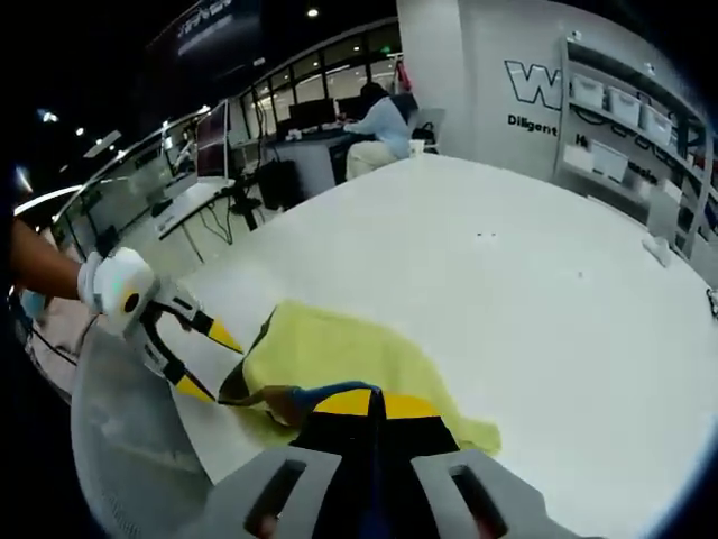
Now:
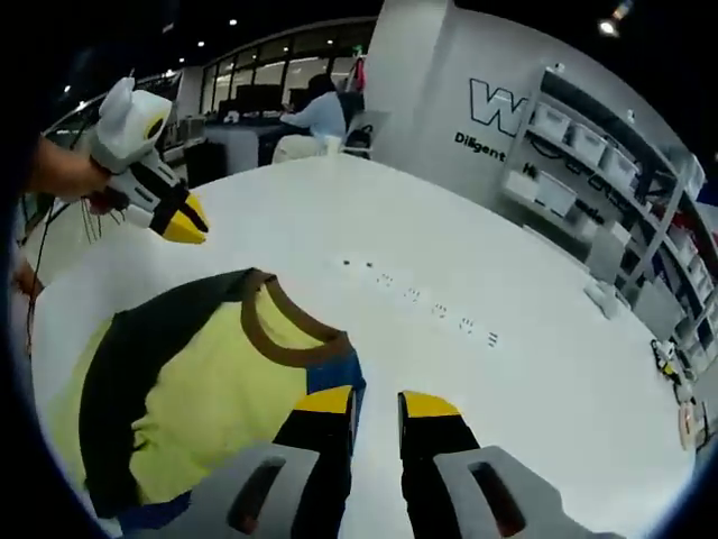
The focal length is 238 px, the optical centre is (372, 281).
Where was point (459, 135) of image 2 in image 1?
[511, 117]
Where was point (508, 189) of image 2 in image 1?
[567, 162]
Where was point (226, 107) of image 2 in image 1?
[283, 127]
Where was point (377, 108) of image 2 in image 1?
[430, 105]
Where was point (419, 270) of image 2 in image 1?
[524, 236]
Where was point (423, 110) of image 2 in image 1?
[472, 99]
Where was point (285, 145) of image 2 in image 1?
[356, 152]
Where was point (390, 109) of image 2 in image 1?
[444, 104]
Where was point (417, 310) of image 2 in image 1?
[532, 260]
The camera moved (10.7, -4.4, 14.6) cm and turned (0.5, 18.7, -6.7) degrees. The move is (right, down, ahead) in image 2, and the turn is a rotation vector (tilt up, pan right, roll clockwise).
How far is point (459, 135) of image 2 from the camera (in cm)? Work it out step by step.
In image 1: (511, 117)
Lens distortion: too large to triangulate
Depth: about 191.2 cm
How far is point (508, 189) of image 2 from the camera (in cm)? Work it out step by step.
In image 1: (567, 162)
Lens distortion: too large to triangulate
Depth: about 148.5 cm
